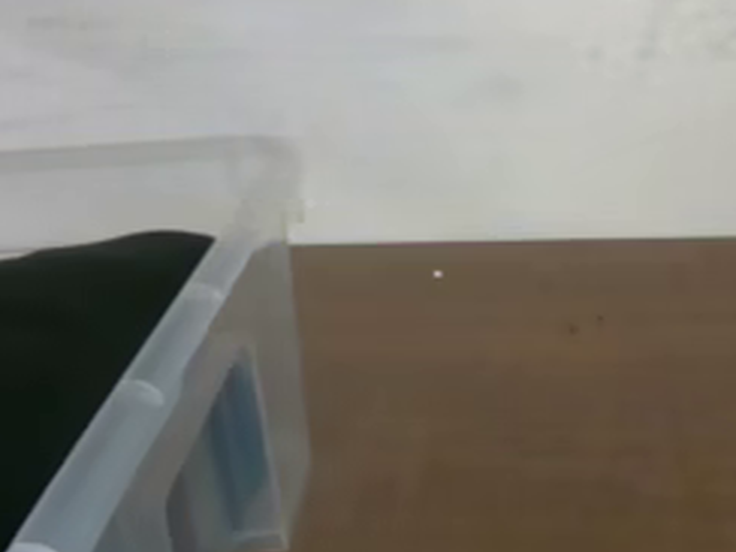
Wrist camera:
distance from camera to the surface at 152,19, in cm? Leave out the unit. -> 62.8
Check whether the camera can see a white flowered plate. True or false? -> False.
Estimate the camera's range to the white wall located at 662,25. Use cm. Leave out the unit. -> 55.0
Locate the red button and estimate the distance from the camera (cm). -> No red button in view.
